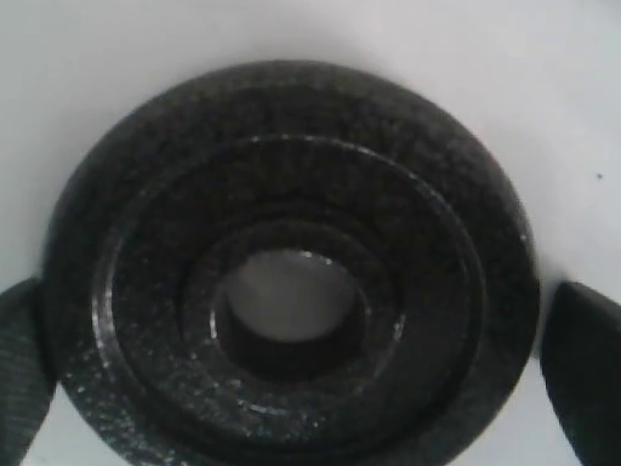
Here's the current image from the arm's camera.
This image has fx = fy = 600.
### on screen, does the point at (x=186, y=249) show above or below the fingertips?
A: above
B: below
A

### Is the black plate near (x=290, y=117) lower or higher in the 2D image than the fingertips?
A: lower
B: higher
B

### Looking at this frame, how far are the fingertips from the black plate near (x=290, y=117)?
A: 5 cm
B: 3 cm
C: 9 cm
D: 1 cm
A

